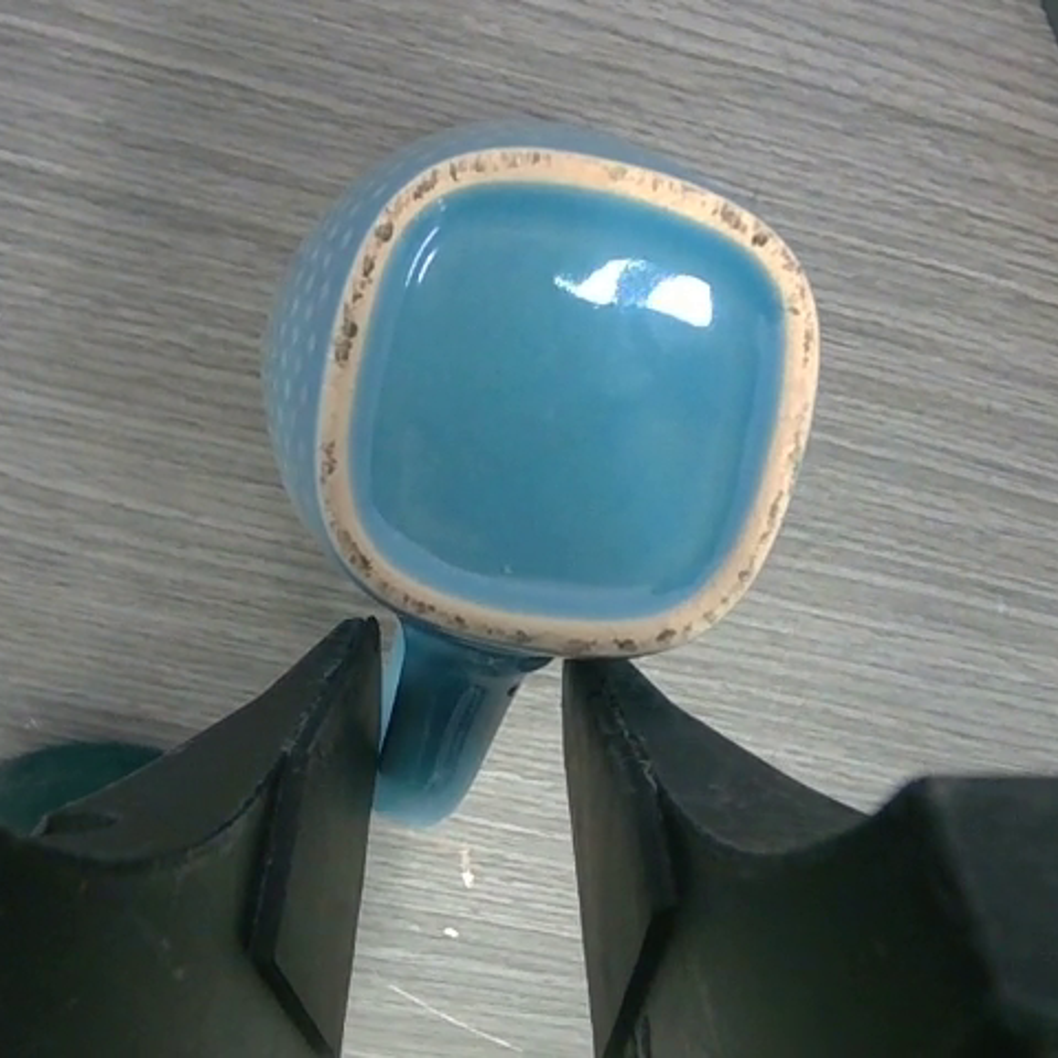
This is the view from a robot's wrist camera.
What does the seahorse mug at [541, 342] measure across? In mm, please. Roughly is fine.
55 mm.
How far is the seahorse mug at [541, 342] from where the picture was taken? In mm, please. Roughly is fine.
92 mm.
